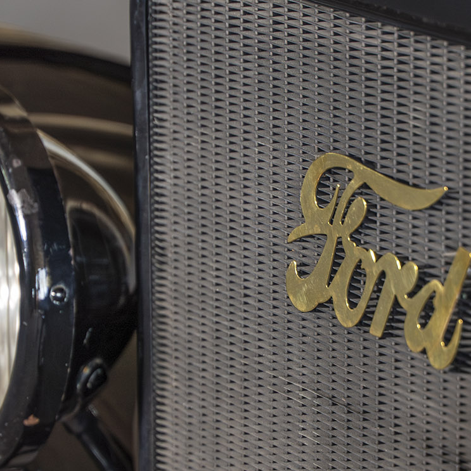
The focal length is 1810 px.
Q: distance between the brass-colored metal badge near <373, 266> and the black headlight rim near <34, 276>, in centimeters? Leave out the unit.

23.5

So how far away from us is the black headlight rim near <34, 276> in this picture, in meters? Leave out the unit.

1.085

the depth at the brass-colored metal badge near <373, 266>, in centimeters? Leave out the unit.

96.4

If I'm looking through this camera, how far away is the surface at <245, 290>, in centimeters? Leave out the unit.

109.2

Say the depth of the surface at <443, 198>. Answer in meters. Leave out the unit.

0.940

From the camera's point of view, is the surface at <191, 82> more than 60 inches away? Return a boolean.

False

